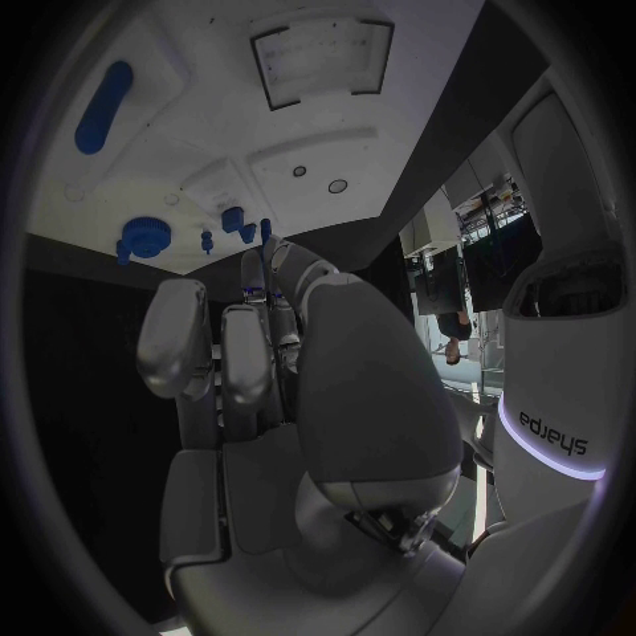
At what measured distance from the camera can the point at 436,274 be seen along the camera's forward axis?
143.1 cm

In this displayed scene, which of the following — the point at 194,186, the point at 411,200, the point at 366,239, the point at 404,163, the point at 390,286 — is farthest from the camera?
the point at 390,286

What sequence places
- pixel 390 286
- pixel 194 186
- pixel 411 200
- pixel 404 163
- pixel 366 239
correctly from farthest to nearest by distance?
pixel 390 286 → pixel 366 239 → pixel 411 200 → pixel 404 163 → pixel 194 186

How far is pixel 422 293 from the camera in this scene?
1.630 metres

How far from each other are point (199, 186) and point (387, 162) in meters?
0.189

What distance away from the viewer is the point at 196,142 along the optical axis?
0.287ft

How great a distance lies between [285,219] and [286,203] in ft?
0.117

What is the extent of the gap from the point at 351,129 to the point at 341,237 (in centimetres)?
23.6

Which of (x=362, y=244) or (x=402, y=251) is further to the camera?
(x=402, y=251)

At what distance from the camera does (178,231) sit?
0.171 metres

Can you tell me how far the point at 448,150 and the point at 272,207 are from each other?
0.218 meters

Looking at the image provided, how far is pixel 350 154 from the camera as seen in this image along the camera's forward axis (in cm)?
13.5

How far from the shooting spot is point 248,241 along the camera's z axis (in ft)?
0.696

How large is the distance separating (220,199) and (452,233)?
6.124 feet

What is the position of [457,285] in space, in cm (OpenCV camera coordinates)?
(123.1, -21.5, 121.7)

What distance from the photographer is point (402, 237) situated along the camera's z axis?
4.923ft

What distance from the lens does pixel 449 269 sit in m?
1.281

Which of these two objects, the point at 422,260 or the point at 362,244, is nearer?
the point at 362,244

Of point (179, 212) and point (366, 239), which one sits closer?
point (179, 212)

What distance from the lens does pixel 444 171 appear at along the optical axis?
172 millimetres

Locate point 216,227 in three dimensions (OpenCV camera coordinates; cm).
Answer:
(-12.1, -9.0, 19.3)

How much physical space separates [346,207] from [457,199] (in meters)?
1.044

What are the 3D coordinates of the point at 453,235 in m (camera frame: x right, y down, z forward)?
(1.311, -0.613, 1.293)
